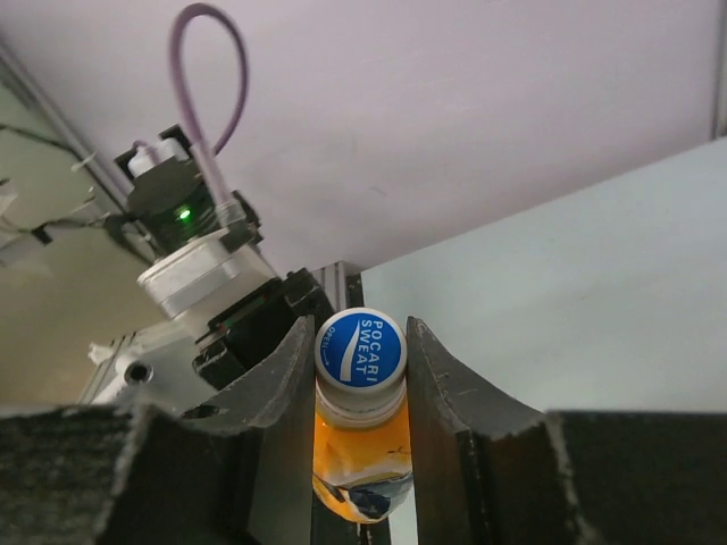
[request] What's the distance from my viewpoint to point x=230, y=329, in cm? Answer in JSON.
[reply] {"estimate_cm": 26.1}
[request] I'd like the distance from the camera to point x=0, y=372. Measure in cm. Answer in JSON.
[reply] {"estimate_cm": 106.8}
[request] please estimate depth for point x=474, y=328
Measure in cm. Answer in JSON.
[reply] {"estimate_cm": 63.9}
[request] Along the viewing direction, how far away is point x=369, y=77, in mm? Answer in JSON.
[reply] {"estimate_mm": 706}
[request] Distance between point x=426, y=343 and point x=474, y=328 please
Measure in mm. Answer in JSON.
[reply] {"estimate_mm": 545}
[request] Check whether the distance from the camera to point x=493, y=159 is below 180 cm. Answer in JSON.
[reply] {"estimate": true}
